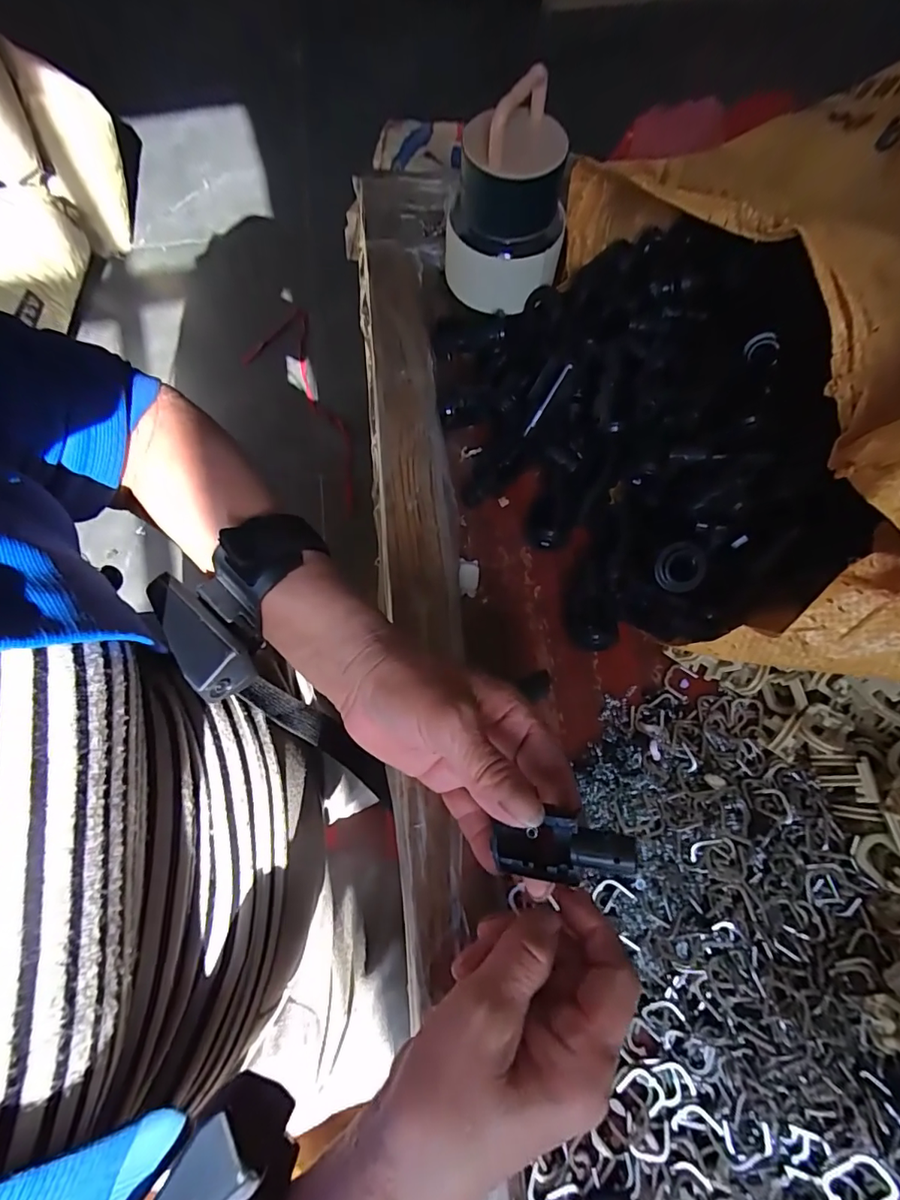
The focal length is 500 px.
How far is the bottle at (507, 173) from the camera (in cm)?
31.6
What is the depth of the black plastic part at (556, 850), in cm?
19.2
